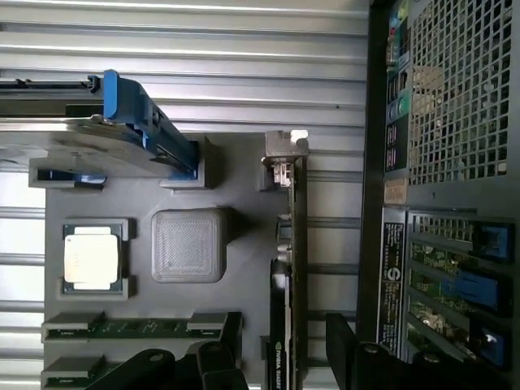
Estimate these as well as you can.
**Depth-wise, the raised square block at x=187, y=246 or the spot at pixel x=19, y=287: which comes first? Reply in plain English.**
The nearer to the camera, of the raised square block at x=187, y=246 and the spot at pixel x=19, y=287, is the raised square block at x=187, y=246.

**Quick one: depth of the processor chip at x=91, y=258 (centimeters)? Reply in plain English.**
The processor chip at x=91, y=258 appears at a camera distance of 24 centimetres.

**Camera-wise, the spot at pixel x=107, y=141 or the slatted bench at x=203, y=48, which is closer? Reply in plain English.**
Of the spot at pixel x=107, y=141 and the slatted bench at x=203, y=48, the one in front from the camera's view is the spot at pixel x=107, y=141.

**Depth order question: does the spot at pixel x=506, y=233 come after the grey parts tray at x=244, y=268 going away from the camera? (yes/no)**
no

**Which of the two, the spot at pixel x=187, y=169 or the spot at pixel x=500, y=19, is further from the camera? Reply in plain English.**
Between the spot at pixel x=187, y=169 and the spot at pixel x=500, y=19, the greater distance from the camera belongs to the spot at pixel x=187, y=169.

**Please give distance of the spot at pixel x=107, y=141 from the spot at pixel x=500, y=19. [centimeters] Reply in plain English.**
The segment joining the spot at pixel x=107, y=141 and the spot at pixel x=500, y=19 has a length of 17 centimetres.

